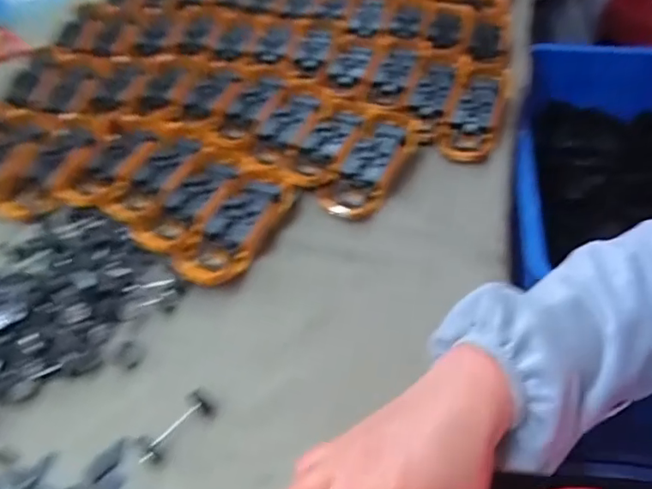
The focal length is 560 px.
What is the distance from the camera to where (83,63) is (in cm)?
69.8

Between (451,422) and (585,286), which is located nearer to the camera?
(451,422)

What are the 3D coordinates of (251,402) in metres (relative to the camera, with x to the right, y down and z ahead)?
(-0.053, 0.113, 0.409)

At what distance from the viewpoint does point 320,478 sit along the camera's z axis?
30.6 cm

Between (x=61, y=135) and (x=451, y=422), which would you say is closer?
(x=451, y=422)

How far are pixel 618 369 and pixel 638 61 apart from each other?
1.948ft

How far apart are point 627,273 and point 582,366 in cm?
7.5

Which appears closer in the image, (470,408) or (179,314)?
(470,408)

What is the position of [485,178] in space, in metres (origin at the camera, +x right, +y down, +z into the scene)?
(0.158, -0.065, 0.550)

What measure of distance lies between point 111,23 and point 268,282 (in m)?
0.575

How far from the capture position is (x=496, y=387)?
0.989 ft

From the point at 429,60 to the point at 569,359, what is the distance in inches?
17.30

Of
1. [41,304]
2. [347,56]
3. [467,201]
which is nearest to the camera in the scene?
[41,304]

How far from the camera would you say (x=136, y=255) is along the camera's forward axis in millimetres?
512

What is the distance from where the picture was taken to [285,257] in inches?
19.61

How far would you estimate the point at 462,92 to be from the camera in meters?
0.616

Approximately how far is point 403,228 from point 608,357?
0.777 feet

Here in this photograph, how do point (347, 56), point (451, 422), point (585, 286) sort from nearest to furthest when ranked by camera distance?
point (451, 422), point (585, 286), point (347, 56)

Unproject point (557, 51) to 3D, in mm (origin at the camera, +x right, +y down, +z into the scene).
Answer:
(326, -273, 776)

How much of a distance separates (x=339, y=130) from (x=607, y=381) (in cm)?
37.1

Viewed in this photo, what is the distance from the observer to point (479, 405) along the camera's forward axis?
29.6 cm

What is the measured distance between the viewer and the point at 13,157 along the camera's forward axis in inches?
23.09

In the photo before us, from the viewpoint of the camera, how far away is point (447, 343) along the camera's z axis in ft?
1.187
